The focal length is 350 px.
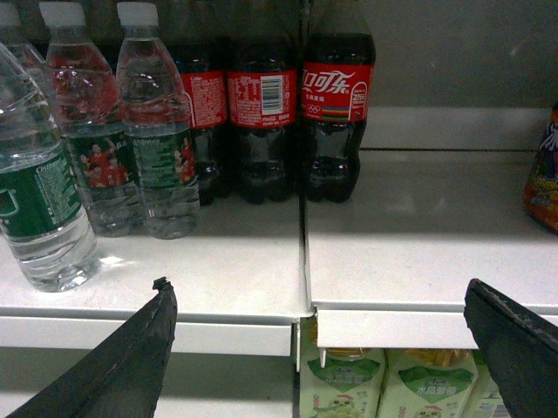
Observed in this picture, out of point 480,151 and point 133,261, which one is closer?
point 133,261

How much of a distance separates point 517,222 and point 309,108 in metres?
0.275

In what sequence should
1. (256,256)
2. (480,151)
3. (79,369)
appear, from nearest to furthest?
(79,369), (256,256), (480,151)

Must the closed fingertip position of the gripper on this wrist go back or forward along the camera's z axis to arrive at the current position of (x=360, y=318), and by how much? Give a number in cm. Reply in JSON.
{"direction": "forward", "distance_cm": 17.2}

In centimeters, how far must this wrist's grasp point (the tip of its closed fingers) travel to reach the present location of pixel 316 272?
22.0

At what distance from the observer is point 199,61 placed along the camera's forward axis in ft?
1.190

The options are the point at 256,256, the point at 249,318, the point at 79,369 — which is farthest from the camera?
the point at 256,256

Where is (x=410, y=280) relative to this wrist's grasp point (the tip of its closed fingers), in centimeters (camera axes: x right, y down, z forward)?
(10.1, 3.4, 20.7)

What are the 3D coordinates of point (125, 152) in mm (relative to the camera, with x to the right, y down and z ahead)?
(-162, -65, 352)

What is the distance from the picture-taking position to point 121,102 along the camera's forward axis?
31.7 centimetres

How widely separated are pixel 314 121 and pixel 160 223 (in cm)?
20.1

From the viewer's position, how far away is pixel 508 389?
84mm

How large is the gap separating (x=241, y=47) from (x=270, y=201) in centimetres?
18.6

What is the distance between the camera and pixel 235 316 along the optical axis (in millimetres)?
291

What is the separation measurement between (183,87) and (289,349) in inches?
10.98

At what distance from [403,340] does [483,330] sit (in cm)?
19.4

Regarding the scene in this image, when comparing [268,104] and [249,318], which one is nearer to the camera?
[249,318]

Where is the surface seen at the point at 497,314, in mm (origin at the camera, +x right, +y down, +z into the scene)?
(52, 24, 85)

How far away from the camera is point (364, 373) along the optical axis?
1.238ft

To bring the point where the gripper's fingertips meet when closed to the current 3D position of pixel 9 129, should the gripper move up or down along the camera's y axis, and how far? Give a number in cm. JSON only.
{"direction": "up", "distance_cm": 8.4}

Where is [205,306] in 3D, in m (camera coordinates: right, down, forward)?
(-0.068, 0.077, 0.298)

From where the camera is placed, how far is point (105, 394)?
0.066 meters

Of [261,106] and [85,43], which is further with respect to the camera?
[261,106]

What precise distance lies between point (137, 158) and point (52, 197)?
0.085 meters

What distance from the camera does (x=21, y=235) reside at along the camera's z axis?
10.56 inches

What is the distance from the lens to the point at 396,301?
0.929ft

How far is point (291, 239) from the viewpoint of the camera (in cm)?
38.6
